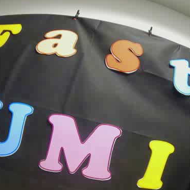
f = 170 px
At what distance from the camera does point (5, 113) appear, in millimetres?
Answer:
Roughly 768 mm.
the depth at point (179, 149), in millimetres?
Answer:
Roughly 792 mm.
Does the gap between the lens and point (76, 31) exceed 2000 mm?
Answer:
No.
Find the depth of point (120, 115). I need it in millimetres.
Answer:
Roughly 819 mm.
